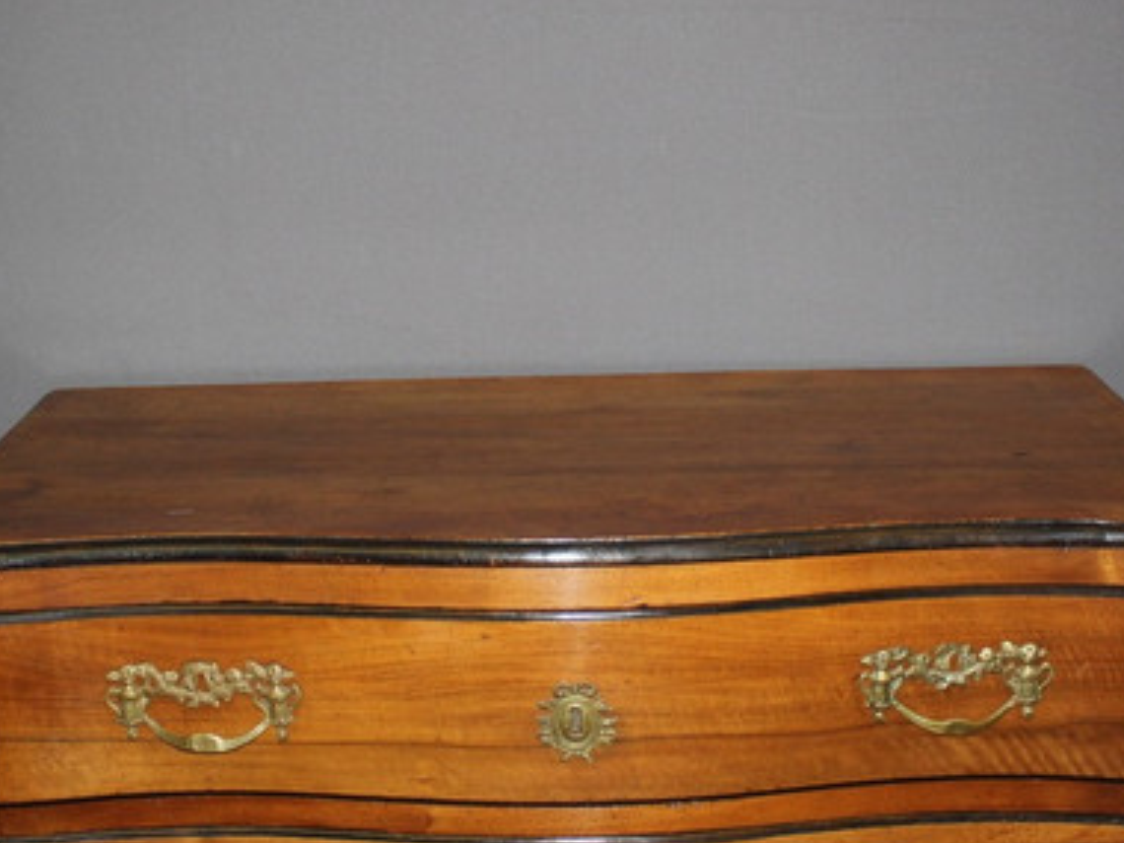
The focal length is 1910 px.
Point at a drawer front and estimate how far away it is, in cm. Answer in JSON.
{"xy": [578, 699], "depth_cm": 153.0}
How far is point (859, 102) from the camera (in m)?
1.919
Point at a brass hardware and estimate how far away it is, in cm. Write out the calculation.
Pixel: (956, 672)
Endpoints: (862, 684), (1051, 675)
Size in pixels = √((1051 − 862)² + (684 − 675)²) = 189 px
Physical size ≈ 15.3 cm
Distance = focal length × physical size ÷ size in pixels = 1910 × 15.3 ÷ 189 = 154.6 cm
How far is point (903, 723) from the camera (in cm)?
156.1
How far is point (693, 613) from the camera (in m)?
1.516
